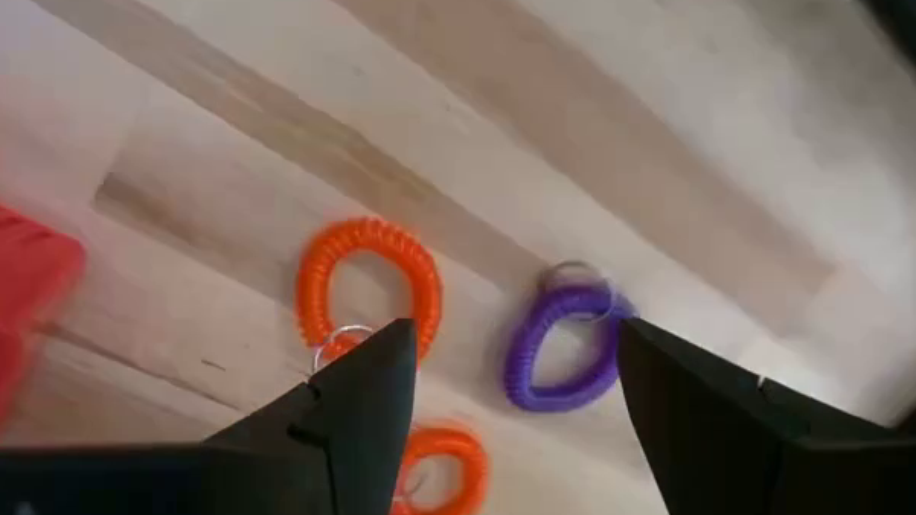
Prompt: Which way along the image's horizontal axis does the orange spring keychain at (366, 233) need to go to meet the purple keychain at (593, 299)? Reply with left or right.
Response: right

Prompt: The red basket at (34, 258) is the target. Which way does the purple keychain at (593, 299) have to move in the image to reach it, right or left?
Response: left

